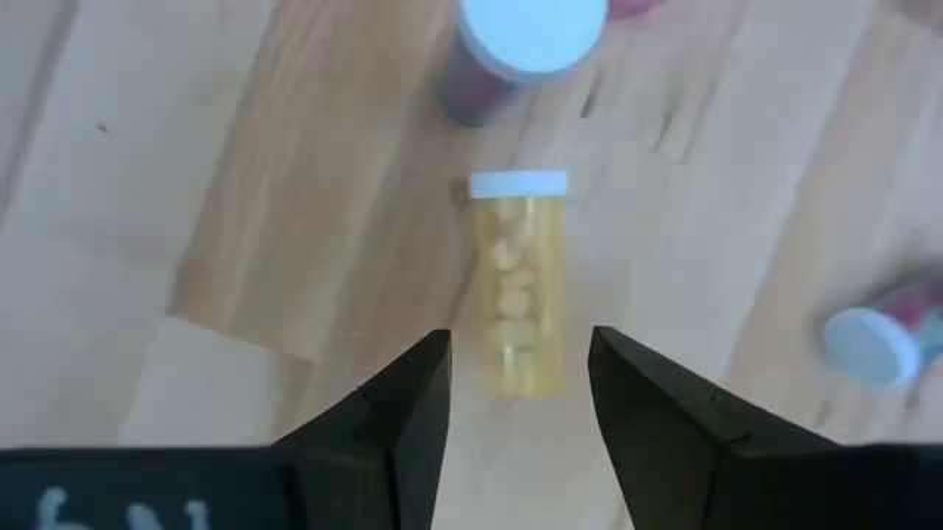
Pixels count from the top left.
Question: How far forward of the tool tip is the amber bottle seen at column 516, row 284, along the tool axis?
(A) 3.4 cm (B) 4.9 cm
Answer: (A) 3.4 cm

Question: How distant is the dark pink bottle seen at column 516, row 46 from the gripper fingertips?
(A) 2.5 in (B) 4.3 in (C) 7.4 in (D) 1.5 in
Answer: (A) 2.5 in

